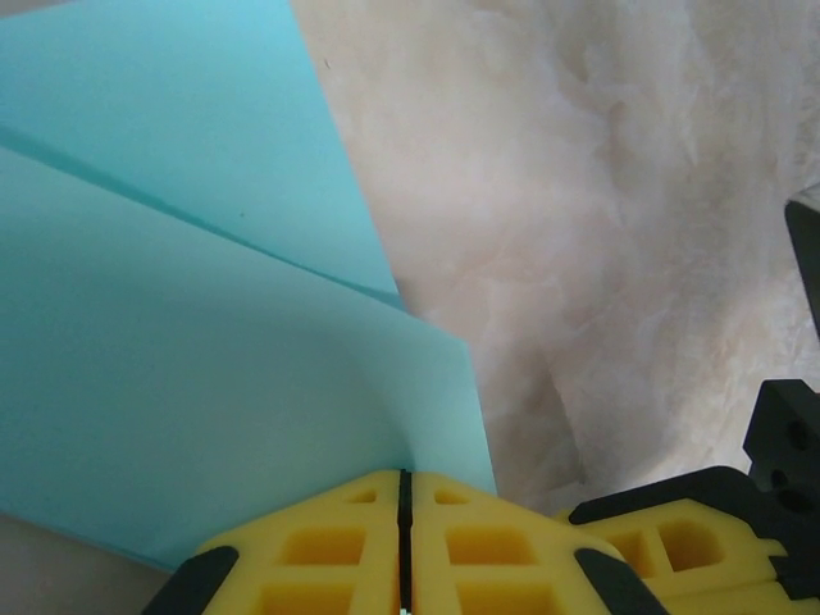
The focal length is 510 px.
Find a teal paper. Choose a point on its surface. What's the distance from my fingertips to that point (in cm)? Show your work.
Where the fingertips would meet: at (405, 495), depth ≈ 9.4 cm
Teal paper: at (195, 383), depth ≈ 6.8 cm
Forward = object depth - fingertip depth = 6.8 - 9.4 = -2.6 cm
Right of the fingertips ≈ -2.9 cm
Down from the fingertips ≈ -2.5 cm
Straight-line distance = √(forward² + right² + down²) = √((-2.6)² + (-2.9)² + (-2.5)²) = 4.6 cm
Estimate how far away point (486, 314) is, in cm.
10.8
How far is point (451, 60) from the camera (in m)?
0.095
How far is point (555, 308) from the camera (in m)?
0.124
